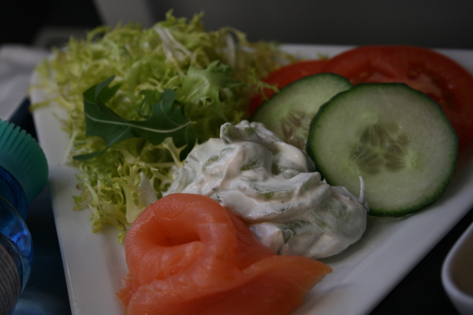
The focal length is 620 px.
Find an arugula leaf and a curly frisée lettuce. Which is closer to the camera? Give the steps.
Arugula leaf: pixel (132, 128), depth ≈ 20.9 cm
Curly frisée lettuce: pixel (135, 94), depth ≈ 23.3 cm
Comparison: 20.9 < 23.3
Closer: arugula leaf
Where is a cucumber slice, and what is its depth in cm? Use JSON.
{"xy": [384, 145], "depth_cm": 19.7}
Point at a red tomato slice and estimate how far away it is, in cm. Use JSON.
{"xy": [287, 78], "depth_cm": 25.0}
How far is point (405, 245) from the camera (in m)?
0.17
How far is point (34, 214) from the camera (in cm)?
22.3
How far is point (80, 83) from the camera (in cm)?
25.3
